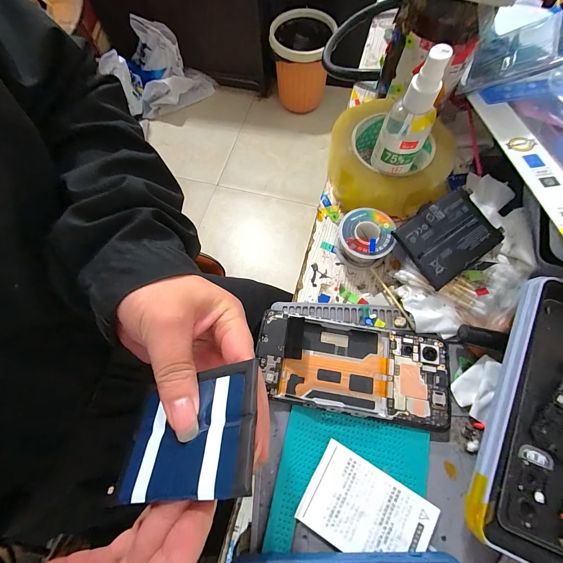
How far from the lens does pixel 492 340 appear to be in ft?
0.746

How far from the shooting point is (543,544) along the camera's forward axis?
0.587ft

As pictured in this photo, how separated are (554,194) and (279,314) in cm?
23.7

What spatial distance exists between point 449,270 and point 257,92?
149.4cm

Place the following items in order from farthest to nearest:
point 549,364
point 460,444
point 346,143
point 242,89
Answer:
point 242,89
point 346,143
point 460,444
point 549,364

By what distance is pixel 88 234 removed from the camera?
0.185 meters

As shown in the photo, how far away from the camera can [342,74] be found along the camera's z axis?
0.389 m

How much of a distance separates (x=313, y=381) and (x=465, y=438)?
13.0cm

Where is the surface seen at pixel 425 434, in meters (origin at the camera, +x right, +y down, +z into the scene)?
(0.114, 0.121, 0.222)

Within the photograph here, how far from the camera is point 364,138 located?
0.323 metres

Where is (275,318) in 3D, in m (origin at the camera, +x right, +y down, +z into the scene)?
(-0.005, 0.033, 0.252)

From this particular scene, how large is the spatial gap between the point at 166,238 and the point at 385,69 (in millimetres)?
305

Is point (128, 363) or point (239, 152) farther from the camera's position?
point (239, 152)

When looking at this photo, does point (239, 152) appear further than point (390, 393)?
Yes

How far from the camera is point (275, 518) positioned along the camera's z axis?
0.207 m

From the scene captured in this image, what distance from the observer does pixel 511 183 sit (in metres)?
0.279

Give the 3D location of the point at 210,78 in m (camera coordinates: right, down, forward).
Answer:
(-0.348, -0.986, 1.361)

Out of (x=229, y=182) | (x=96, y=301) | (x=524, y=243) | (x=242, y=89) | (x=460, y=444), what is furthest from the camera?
(x=242, y=89)

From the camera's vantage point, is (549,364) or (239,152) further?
(239,152)

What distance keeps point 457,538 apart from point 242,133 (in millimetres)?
1481

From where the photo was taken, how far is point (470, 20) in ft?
0.790

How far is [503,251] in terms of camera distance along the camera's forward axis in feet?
0.869

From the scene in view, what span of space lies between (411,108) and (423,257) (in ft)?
0.400
